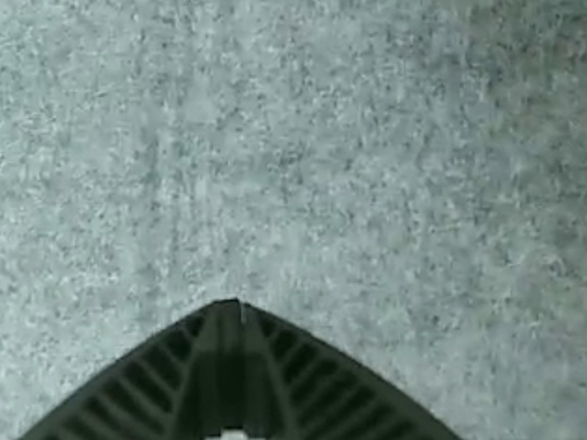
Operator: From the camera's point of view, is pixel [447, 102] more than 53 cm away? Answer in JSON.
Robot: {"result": false}
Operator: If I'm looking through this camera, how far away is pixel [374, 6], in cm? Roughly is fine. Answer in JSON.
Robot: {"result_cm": 25}
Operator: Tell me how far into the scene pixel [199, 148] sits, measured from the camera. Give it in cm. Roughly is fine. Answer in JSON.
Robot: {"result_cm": 26}
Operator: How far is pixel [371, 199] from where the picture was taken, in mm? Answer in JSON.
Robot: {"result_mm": 256}
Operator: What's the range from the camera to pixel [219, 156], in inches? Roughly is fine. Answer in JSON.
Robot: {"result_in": 10}
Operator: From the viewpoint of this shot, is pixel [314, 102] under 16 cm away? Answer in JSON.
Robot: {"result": false}
